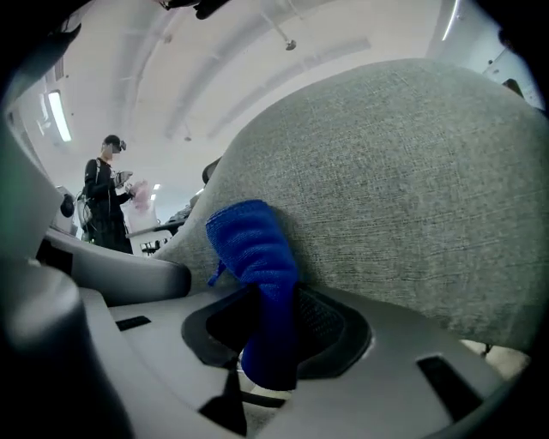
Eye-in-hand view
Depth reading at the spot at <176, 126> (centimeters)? Maybe 249.3cm.
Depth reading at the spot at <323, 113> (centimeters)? Maybe 8.9cm.
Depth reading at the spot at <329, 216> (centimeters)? Maybe 8.8cm.
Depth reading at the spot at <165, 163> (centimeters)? Maybe 351.4cm.
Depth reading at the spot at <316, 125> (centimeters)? Maybe 9.1cm.
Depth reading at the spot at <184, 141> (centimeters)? Maybe 310.0cm.
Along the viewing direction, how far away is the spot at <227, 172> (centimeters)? It's roughly 12.6cm from the lens.
